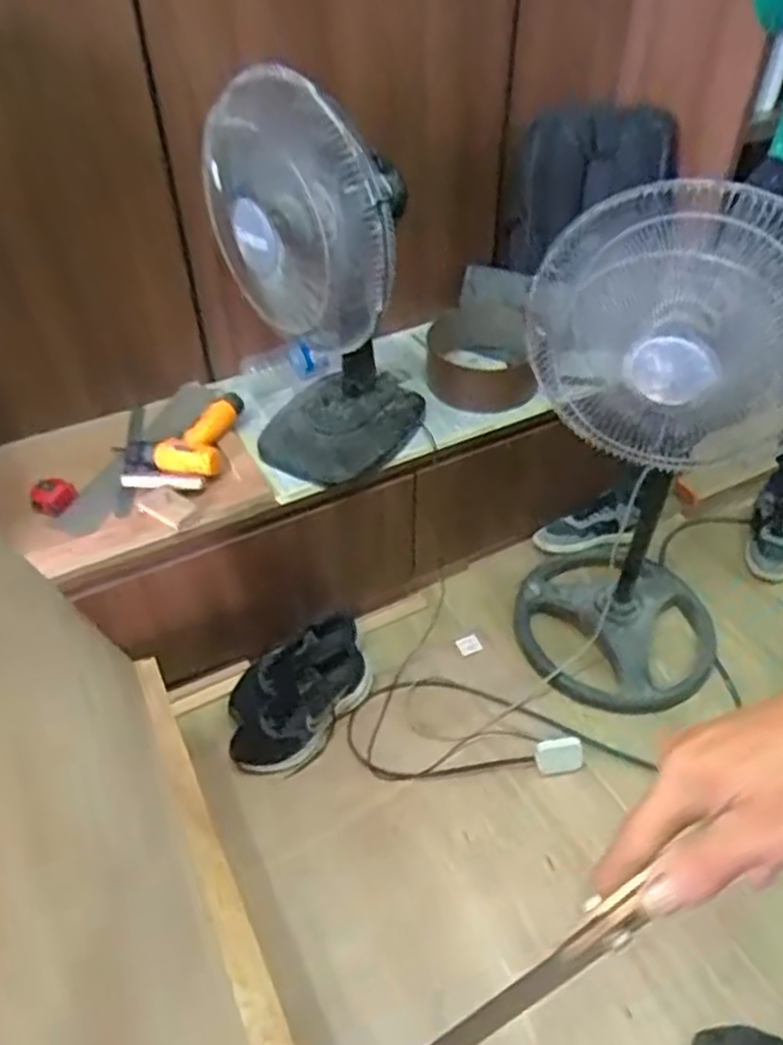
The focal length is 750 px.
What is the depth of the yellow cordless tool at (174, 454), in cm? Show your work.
Edges: (122, 469), (243, 409)
True size across the view ≈ 25.3 cm
Apparent size = √((243 − 122)² + (469 − 409)²) = 135 px
Distance from the camera = focal length × true size / apparent size = 750 × 25.3 / 135 = 140.6 cm
